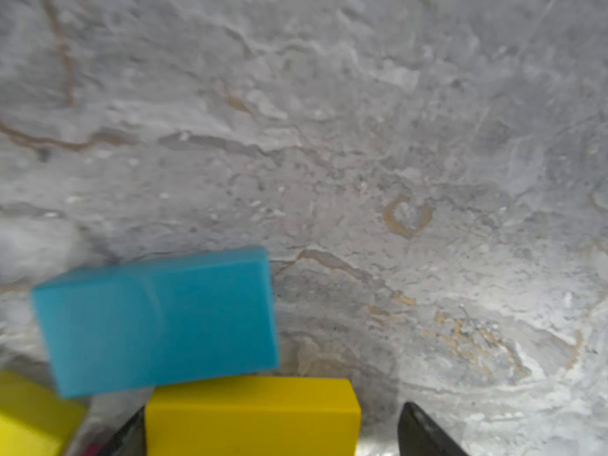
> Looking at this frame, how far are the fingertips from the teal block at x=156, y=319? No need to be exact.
Distance is 5 cm.
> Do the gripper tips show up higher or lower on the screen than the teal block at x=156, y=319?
In the 2D image, the gripper tips appear lower than the teal block at x=156, y=319.
